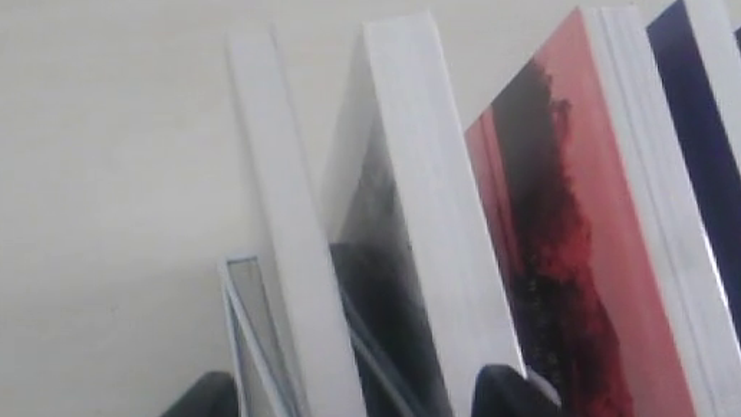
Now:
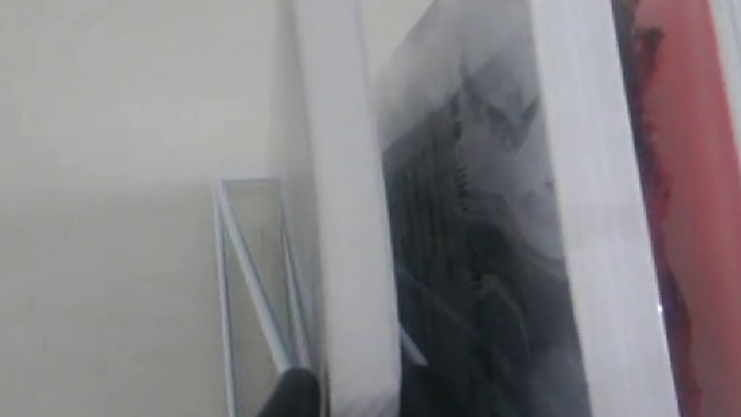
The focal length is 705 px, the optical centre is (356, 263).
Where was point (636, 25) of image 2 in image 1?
[552, 98]
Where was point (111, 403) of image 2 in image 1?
out of view
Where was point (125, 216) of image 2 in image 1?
[145, 293]
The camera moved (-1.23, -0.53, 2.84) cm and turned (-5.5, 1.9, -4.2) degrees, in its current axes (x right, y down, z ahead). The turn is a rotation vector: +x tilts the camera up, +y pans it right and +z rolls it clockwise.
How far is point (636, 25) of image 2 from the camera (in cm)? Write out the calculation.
Match in image 1: (552, 98)
Lens distortion: small
With the camera's turn undone = (552, 98) rotated by (5.5, -1.9, 4.2) degrees = (546, 41)
Disparity in x = 546 - 636 = -90 px
Pixels from centre = 546 - 356 = 190 px
Depth = (focal length * move right - pixels from centre * move ahead) / disparity = (705 * (-1.23) - 190 * 2.84) / (-90) = (-867.15 - 539.6) / (-90) = -1406.75 / (-90) = 15.6 cm
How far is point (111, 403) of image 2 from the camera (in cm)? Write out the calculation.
Match in image 1: out of view, so can't triangulate
Estimated depth ≈ 29.8 cm
